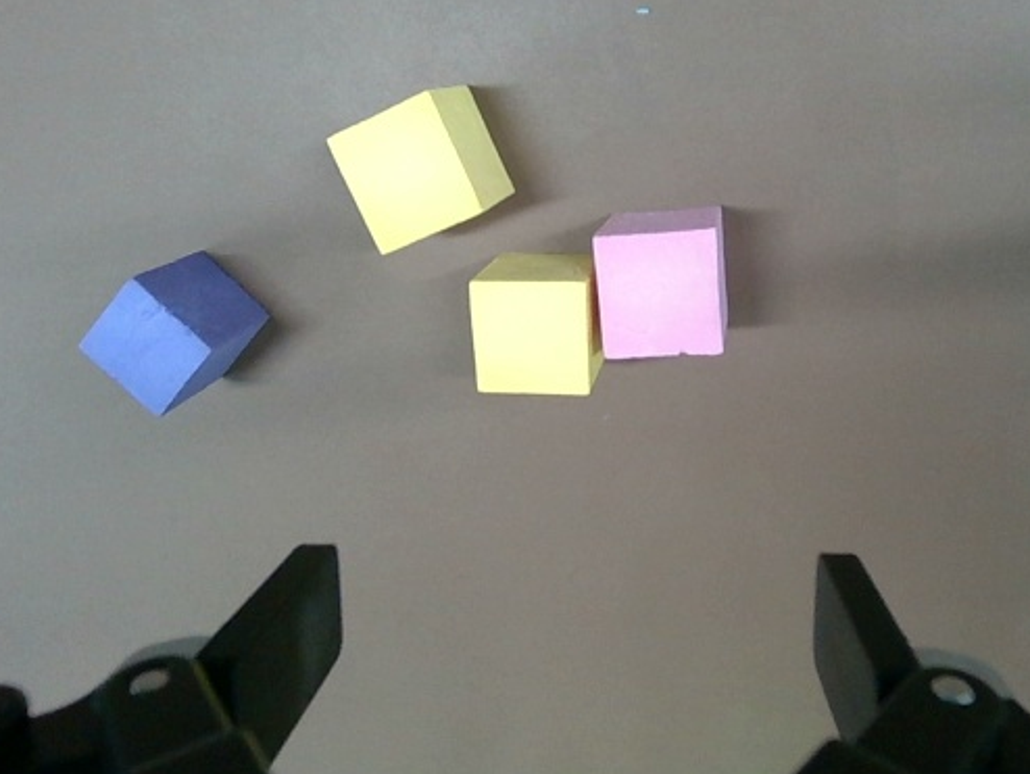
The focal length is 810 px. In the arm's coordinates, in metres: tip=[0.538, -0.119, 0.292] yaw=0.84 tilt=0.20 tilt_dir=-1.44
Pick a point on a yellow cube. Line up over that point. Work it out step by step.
Yellow cube: pixel (534, 322)
Going straight down, the gripper lands at: (673, 298)
Error right in the picture: about -0.069 m
Error up in the picture: about -0.012 m
Picture right, in the arm's axes = (cos(yaw), sin(yaw)) = (cos(0.84), sin(0.84)) = (0.667, 0.745)
Picture up, in the arm's axes = (-sin(yaw), cos(yaw)) = (-0.745, 0.667)
Move = error right * picture right + error up * picture up = -0.069 * (0.667, 0.745) + (-0.012) * (-0.745, 0.667) = (-0.037, -0.059) m
New position = tip + move = (0.538, -0.119) + (-0.037, -0.059) = (0.501, -0.178) m
Distance to move = sqrt((-0.037)^2 + (-0.059)^2) = 0.070 m
Lined up to begin with (within 0.02 m)? 0.070 >= 0.02, so no
